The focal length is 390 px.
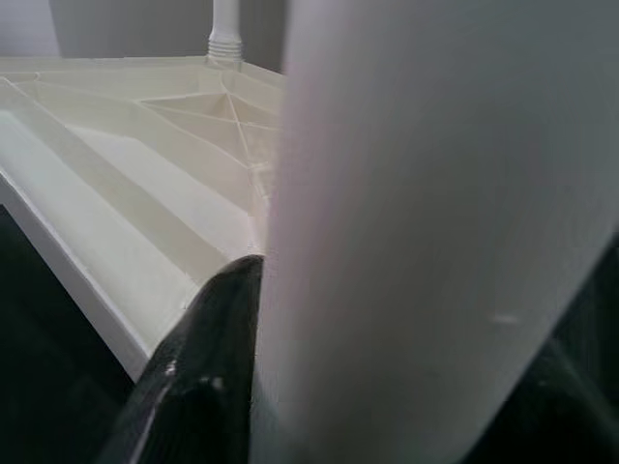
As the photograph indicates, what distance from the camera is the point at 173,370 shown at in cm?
5.6

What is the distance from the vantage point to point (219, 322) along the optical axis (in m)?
0.061

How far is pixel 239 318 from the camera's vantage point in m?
0.062

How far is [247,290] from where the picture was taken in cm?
6.6

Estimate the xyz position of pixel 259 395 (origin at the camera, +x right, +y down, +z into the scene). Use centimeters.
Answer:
(-0.8, 2.6, 6.0)

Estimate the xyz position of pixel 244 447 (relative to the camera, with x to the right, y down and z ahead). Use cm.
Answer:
(-1.0, 3.3, 5.8)

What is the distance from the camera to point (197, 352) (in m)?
0.057

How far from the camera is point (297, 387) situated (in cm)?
5.7

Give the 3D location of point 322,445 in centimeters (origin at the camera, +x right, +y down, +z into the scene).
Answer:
(0.2, 3.3, 5.8)

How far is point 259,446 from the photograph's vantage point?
2.39 inches

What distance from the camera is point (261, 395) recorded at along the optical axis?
0.198 ft

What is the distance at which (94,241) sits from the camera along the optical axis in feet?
0.456
